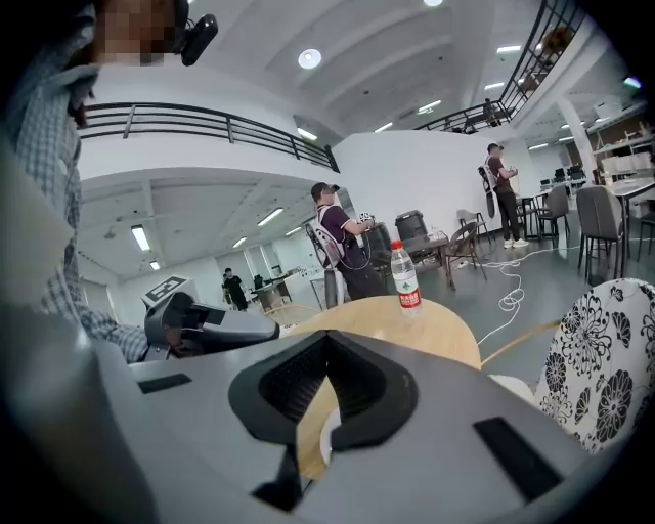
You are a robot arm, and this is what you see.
<question>So how far away from us is pixel (413, 228) in this picture?</question>
<answer>2.74 metres.</answer>
<question>Given pixel (286, 253) and pixel (275, 149), return the one closer to the camera.</question>
<answer>Pixel (275, 149).</answer>
<question>Given 1.1 metres, is pixel (286, 134) nearer the camera than that? Reply YES or NO.</question>
<answer>NO.</answer>
<question>distance from camera to pixel (382, 138)?</question>
<answer>2.99 metres.</answer>
<question>From this vantage point, how far off is pixel (369, 169)?</question>
<answer>3.34 metres.</answer>
